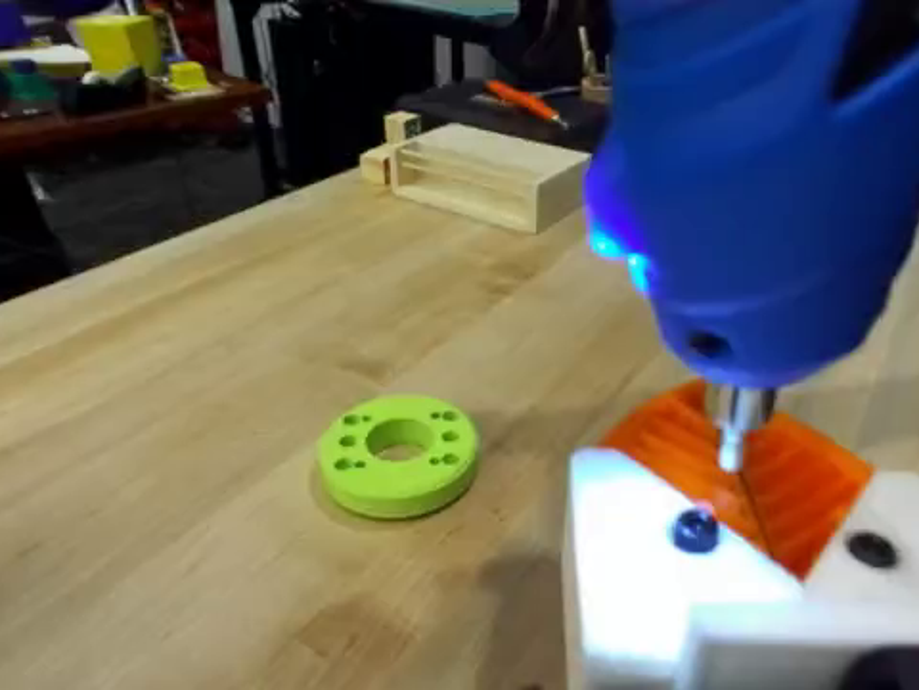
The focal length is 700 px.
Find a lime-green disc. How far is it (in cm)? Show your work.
Position in the image: (393, 489)
Edge pixels: (318, 457), (475, 457)
Apparent span = 475 − 318 = 157 px
Physical span ≈ 8.5 cm
Depth = focal length × physical span / apparent span = 700 × 8.5 / 157 = 37.9 cm
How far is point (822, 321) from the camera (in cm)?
11.9
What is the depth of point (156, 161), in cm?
326.9
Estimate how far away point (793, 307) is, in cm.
11.5
